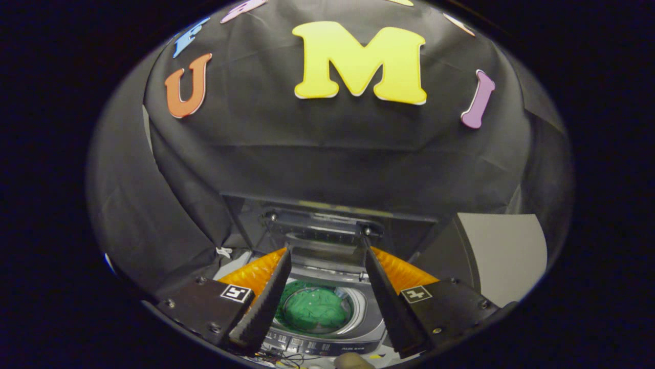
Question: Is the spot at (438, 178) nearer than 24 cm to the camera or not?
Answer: No

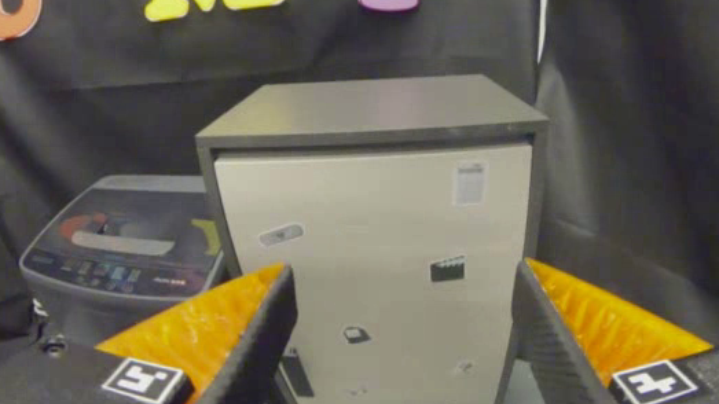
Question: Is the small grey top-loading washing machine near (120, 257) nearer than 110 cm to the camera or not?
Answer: Yes

